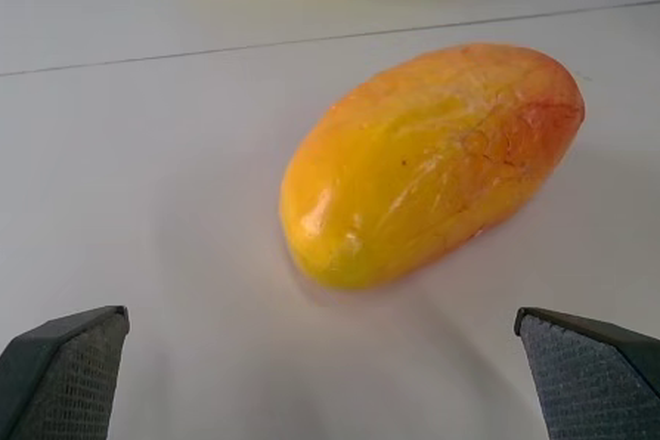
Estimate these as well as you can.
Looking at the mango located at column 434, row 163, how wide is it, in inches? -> The breadth of the mango located at column 434, row 163 is about 2.0 in.
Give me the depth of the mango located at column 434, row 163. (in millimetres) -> In camera coordinates, the mango located at column 434, row 163 has a depth of 134 mm.
